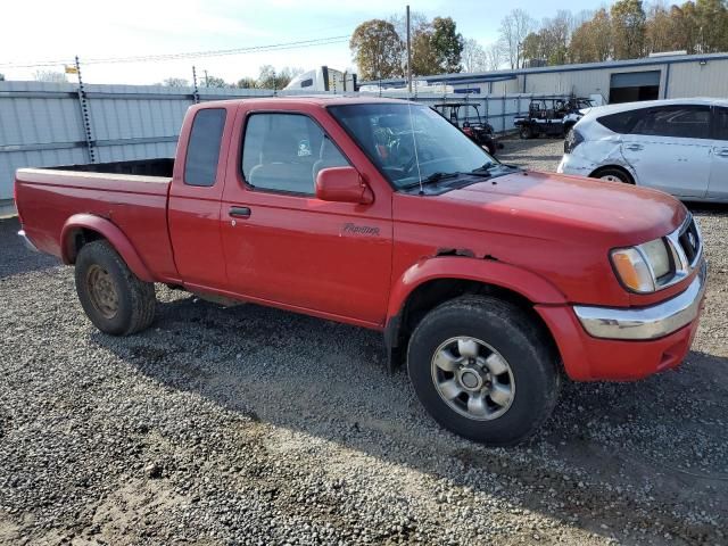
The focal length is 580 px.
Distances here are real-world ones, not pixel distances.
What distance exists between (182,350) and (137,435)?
4.18ft

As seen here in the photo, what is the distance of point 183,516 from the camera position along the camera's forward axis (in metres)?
2.79

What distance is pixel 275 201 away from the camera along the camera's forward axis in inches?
147

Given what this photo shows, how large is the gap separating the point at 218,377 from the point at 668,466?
2.94 meters

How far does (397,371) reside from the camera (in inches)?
158

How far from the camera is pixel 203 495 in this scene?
2.94 metres

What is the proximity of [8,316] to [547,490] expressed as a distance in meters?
5.31

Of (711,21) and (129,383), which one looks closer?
(129,383)

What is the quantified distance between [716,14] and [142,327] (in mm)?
88362

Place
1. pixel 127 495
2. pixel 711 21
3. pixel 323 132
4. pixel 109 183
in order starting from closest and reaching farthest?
pixel 127 495 → pixel 323 132 → pixel 109 183 → pixel 711 21

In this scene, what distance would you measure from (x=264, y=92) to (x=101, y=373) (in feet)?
44.8

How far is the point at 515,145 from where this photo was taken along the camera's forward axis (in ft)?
85.7

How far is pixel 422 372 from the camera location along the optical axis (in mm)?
3320

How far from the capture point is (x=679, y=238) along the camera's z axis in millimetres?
3199

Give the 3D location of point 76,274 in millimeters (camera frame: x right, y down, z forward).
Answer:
(-2504, 15, 5035)

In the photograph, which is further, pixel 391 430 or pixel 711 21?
pixel 711 21

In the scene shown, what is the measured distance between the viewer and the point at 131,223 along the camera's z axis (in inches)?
178

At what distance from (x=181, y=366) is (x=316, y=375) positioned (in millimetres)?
1082

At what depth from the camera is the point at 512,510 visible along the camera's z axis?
2764 mm

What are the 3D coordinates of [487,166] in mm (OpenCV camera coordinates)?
(876, -755, 4098)

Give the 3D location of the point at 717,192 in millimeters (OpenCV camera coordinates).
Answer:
(5270, -1197, 8617)

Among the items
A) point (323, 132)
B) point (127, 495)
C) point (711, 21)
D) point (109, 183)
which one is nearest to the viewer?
point (127, 495)
